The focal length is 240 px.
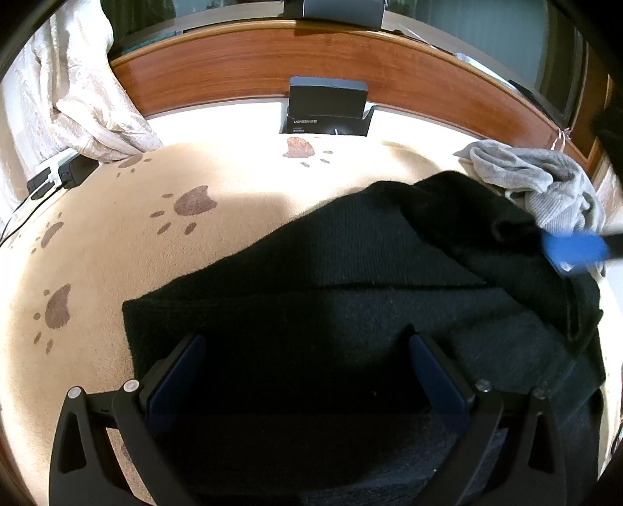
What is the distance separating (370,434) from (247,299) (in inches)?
3.45

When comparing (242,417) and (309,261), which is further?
(309,261)

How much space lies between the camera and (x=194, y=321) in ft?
0.346

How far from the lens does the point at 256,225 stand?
173 mm

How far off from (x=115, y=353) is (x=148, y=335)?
3.7 cm

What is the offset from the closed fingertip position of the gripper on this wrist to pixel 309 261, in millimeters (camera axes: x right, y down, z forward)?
(2, -36, 3)

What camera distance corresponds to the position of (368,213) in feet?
0.518

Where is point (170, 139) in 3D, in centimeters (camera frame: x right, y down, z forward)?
(-20.6, -18.8, 28.3)

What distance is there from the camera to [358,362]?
106 millimetres

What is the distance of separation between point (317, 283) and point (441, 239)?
10.4 cm

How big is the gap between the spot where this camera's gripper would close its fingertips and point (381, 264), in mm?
57

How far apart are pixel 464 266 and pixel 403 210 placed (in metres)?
0.064

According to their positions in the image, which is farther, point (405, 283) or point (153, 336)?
point (405, 283)

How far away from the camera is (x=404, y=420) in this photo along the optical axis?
0.295ft

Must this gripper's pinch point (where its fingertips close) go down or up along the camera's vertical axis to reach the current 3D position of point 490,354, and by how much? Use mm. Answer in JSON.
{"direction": "down", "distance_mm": 21}

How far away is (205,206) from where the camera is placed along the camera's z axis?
0.184 m

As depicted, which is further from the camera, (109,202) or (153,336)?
(109,202)

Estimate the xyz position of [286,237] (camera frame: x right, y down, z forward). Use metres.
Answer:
(-0.012, -0.015, 0.143)

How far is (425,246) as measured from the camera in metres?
0.151

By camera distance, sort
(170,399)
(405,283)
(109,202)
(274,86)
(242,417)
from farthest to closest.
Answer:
(274,86) → (109,202) → (405,283) → (242,417) → (170,399)

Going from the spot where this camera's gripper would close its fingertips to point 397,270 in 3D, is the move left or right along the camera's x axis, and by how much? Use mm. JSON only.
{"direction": "right", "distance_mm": 55}

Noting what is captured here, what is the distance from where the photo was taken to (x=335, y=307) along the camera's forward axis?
0.116 m

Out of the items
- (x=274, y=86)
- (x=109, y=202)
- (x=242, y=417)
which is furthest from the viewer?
(x=274, y=86)

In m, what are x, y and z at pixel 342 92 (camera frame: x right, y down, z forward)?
(0.042, -0.202, 0.229)

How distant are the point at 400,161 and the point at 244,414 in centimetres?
29.5

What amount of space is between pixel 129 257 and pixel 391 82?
35.1cm

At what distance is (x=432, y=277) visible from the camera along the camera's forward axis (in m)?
0.138
